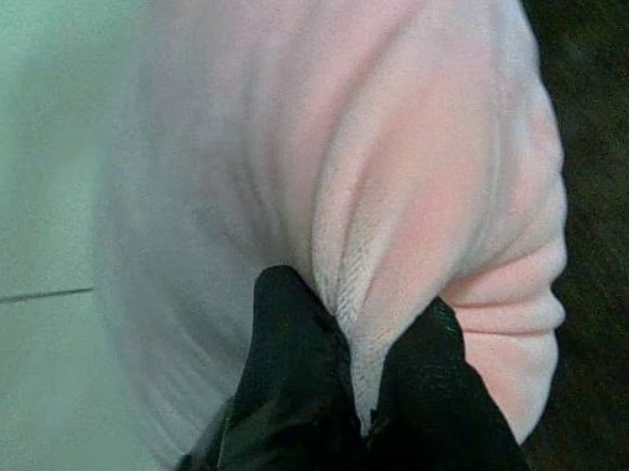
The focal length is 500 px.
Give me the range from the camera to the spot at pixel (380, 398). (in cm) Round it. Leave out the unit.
6
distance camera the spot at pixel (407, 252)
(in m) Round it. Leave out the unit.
0.07
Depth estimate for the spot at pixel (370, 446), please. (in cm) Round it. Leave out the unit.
6
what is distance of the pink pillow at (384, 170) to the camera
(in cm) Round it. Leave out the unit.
7
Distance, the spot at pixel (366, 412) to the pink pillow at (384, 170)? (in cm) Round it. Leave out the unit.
3
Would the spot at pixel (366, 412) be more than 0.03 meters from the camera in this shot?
yes
